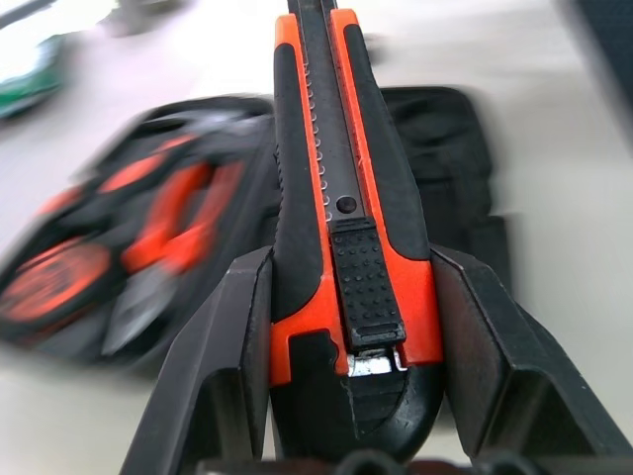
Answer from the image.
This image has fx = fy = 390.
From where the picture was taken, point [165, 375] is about 6.1 centimetres away.
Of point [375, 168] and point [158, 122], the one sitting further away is point [158, 122].
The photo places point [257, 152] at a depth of 27.4 centimetres.
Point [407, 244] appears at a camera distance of 9.3 centimetres.
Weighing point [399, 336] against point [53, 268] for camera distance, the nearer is point [399, 336].
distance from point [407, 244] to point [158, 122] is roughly 30.6 centimetres
